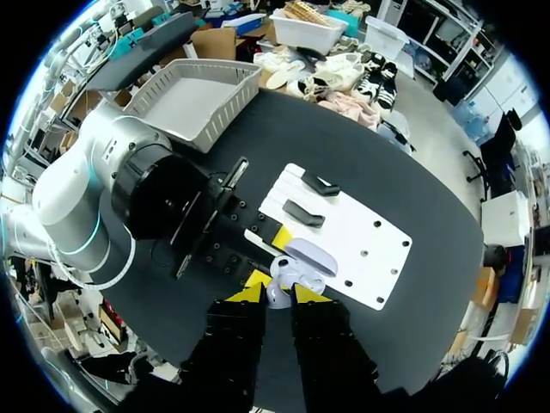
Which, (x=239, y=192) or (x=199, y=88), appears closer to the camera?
(x=239, y=192)

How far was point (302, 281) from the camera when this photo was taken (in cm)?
14.0

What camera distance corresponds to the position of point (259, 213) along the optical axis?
0.16 meters

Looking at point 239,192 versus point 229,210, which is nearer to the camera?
point 229,210

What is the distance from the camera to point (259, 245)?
0.30m

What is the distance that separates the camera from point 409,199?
0.32m

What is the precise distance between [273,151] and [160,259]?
317mm

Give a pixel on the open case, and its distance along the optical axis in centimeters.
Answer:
(301, 269), 14.2 centimeters

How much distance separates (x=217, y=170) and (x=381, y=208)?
0.33m

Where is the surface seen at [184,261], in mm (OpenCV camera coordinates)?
(-92, 45, 155)

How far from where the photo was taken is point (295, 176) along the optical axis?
0.32 m

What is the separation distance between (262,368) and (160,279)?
27.5cm

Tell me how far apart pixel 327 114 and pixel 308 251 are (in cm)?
35.7

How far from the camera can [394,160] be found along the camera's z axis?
0.34m

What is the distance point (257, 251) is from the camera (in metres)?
0.30

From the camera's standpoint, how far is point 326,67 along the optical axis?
60.4 cm

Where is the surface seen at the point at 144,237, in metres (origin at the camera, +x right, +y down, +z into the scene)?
(-0.096, 0.016, 0.104)

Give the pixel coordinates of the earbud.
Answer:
(275, 297)

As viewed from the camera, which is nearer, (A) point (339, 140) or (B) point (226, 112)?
(B) point (226, 112)
